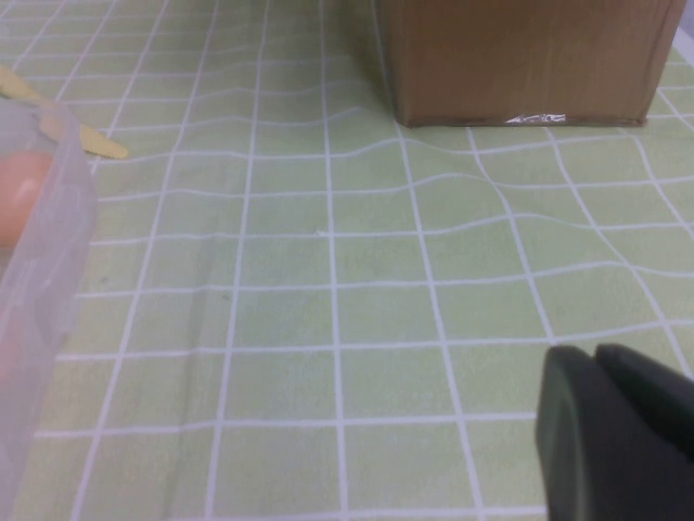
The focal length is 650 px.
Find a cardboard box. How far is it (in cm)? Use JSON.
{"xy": [521, 55], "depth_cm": 39.9}
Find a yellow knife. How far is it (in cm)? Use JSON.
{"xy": [100, 143], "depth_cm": 42.5}
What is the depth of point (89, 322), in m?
0.316
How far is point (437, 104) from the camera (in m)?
0.421
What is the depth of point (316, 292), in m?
0.322
